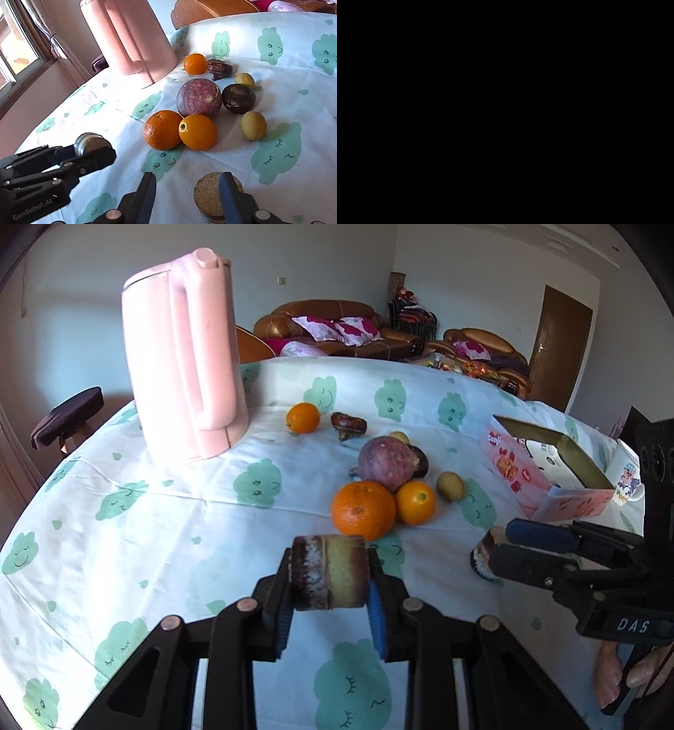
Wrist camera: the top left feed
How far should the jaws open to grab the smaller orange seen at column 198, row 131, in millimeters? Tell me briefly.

Approximately 37 millimetres.

